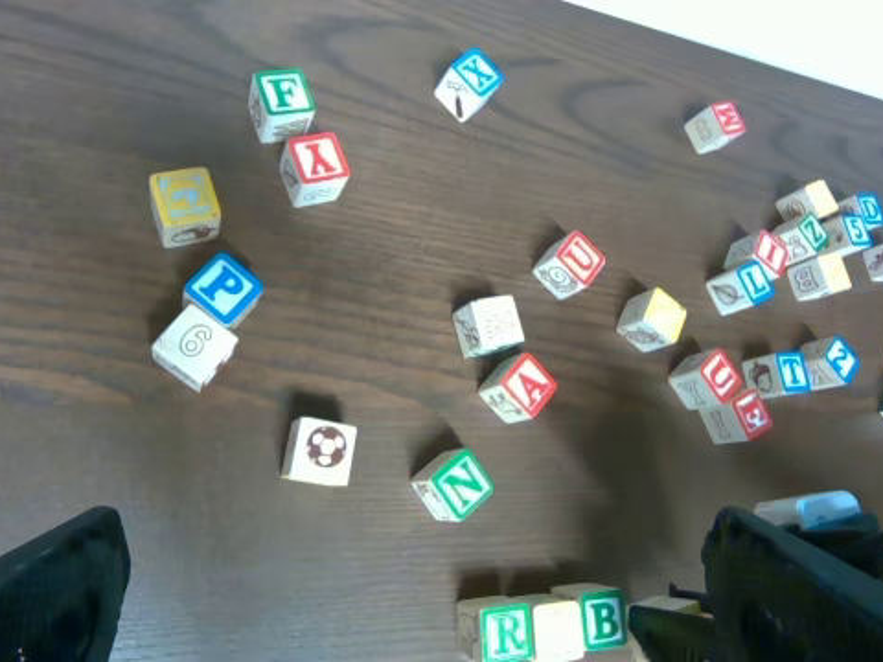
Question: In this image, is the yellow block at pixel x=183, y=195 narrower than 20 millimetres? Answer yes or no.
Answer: No

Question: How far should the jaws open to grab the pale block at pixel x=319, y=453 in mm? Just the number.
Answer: 34

